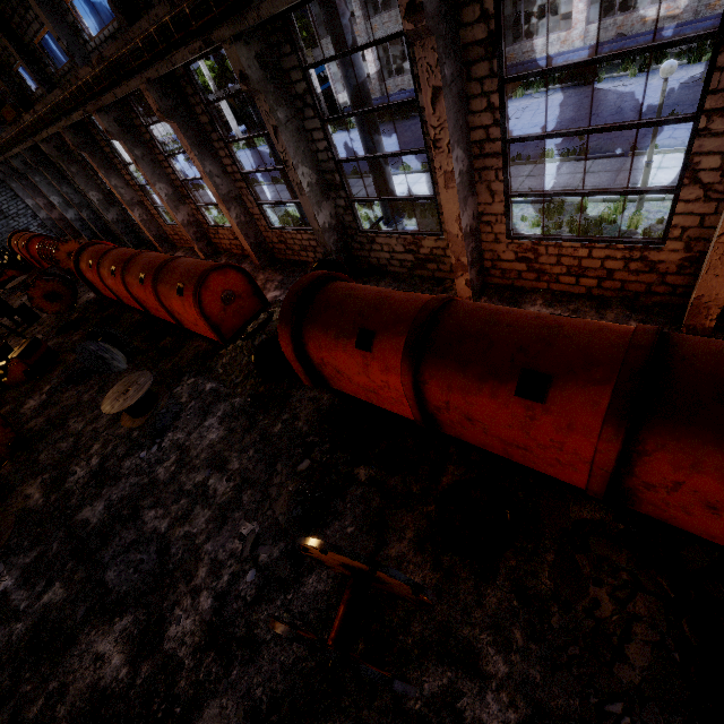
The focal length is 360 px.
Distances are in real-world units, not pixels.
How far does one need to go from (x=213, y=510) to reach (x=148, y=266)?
965cm

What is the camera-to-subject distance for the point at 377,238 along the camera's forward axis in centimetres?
1074

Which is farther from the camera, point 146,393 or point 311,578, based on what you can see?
point 146,393

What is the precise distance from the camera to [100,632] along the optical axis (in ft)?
21.8

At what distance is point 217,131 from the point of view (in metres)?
11.5

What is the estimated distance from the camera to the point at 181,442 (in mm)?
9289

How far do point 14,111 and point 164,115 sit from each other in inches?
526

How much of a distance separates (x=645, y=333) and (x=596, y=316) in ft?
11.1

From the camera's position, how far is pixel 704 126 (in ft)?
17.2

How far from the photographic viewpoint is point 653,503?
4777 mm

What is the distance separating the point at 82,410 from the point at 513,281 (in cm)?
1370

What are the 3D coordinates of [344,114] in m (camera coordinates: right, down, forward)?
(-0.41, -5.80, 8.49)

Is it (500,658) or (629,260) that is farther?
(629,260)

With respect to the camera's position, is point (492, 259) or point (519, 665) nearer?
point (519, 665)

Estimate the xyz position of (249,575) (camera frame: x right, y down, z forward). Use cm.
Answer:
(-196, 371, 630)

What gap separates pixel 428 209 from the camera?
46.9 feet

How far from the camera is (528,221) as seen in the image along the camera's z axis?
11.3 m

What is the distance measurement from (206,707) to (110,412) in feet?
24.7

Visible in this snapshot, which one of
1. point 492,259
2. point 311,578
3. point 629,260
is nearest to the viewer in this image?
point 311,578

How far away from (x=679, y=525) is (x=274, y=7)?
10.6 m

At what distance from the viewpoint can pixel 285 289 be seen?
1305cm

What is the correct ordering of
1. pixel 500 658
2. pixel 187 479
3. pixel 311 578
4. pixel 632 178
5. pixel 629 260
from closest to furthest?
pixel 500 658
pixel 311 578
pixel 629 260
pixel 187 479
pixel 632 178

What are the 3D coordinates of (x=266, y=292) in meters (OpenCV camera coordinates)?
(-3.53, -2.57, 13.38)
